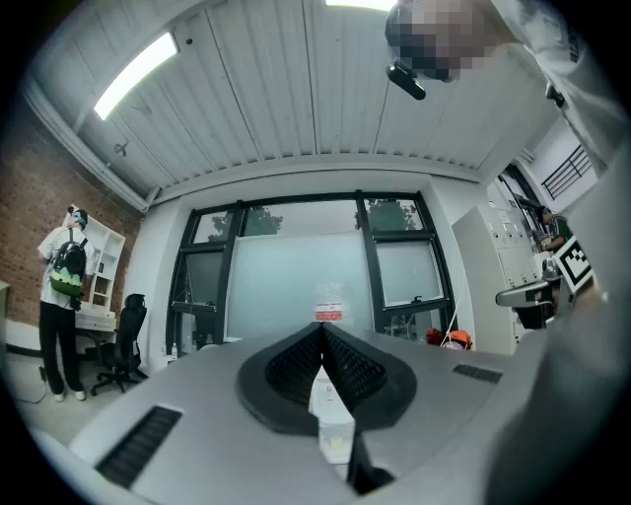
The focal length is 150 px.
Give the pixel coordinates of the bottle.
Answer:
(335, 431)

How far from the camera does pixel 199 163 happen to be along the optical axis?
1.500m

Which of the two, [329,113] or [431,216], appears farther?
[431,216]

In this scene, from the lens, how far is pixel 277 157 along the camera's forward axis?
5.362 feet

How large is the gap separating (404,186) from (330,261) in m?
1.448

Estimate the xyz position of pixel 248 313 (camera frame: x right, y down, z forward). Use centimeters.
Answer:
(-74.6, 66.4, 145.2)

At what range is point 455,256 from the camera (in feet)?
4.069

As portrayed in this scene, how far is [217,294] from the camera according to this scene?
4.756ft

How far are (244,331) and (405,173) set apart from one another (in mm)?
2668

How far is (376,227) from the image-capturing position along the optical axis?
5.748 ft

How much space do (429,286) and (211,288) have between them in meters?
2.592

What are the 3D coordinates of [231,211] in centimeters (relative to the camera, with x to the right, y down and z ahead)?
(-129.7, -59.8, 199.6)

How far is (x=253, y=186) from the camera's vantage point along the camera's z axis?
175.1 cm

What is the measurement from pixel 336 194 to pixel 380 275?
1.163m

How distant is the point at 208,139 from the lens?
1.239m

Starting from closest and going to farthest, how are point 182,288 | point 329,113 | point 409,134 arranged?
point 329,113
point 409,134
point 182,288

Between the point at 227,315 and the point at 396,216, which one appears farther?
the point at 396,216

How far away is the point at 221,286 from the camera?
149.1 cm
